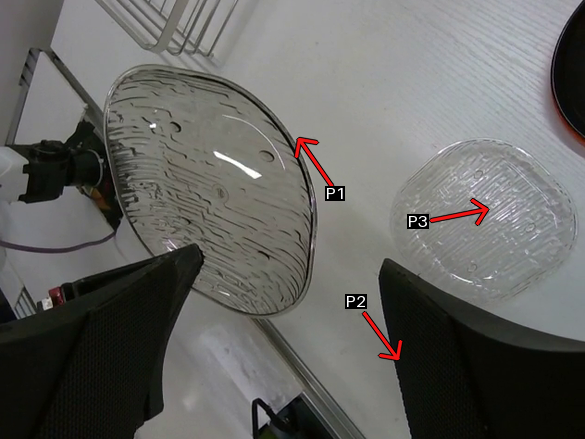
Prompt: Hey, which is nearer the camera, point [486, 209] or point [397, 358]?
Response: Going with point [397, 358].

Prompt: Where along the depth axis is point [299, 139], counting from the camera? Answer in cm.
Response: 44.1 cm from the camera.

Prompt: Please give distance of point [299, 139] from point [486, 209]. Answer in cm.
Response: Somewhere around 21.9 cm.

